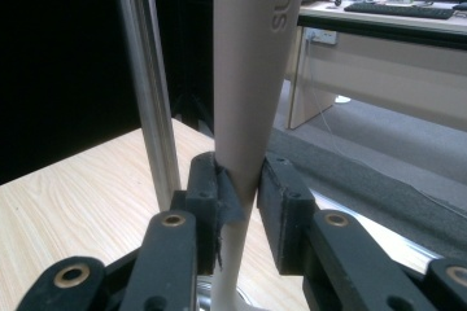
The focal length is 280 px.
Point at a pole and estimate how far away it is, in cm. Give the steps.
Position in the image: (149, 97)
Opposite edges: (137, 106), (168, 101)
Apparent size = sqrt((168 - 137)^2 + (106 - 101)^2) = 31 px
Physical size ≈ 1.7 cm
Depth = focal length * physical size / apparent size = 280 * 1.7 / 31 = 15.4 cm
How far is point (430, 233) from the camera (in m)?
1.26
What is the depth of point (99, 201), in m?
0.50
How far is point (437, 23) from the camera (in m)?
1.00
